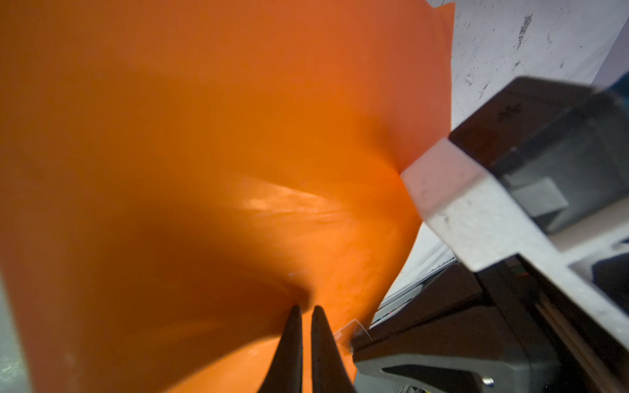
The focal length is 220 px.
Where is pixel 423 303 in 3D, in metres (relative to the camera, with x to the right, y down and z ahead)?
(0.061, 0.054, 0.118)

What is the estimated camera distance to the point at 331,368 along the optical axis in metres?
0.063

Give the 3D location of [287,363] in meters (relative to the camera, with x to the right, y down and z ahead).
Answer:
(-0.007, 0.047, 0.065)

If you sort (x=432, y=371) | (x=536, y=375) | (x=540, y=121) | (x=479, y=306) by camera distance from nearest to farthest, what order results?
1. (x=540, y=121)
2. (x=536, y=375)
3. (x=479, y=306)
4. (x=432, y=371)

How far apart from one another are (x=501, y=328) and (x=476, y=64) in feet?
0.725

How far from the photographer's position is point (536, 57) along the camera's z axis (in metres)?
0.261

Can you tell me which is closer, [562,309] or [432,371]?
[562,309]

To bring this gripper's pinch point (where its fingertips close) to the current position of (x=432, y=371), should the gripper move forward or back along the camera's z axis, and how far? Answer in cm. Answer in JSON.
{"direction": "forward", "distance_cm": 2.8}

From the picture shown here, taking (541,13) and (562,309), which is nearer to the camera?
(562,309)

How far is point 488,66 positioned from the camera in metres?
0.221

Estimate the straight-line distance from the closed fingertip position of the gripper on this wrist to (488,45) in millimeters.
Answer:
271

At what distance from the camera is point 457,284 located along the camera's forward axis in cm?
11.2

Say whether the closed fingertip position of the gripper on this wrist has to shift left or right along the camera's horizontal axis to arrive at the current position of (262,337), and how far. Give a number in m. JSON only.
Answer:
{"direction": "left", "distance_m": 0.022}

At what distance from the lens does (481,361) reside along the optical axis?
0.292 ft

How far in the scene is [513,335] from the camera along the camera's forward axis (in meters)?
0.088

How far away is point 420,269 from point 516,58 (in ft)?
0.924

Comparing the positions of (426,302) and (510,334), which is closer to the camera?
(510,334)

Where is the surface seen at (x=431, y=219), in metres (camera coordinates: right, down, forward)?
(0.034, 0.007, 0.061)

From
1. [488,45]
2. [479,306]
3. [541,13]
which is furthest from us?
[541,13]

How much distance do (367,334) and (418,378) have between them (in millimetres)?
33

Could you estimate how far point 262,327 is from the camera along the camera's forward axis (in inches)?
3.95

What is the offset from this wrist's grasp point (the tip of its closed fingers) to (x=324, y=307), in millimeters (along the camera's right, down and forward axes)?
(7, 4, 19)

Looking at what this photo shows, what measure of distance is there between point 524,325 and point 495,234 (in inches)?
2.51

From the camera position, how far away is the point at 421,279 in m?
0.378

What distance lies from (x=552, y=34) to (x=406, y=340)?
14.54 inches

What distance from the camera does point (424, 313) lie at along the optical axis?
114 millimetres

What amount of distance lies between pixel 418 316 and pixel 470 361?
0.086 feet
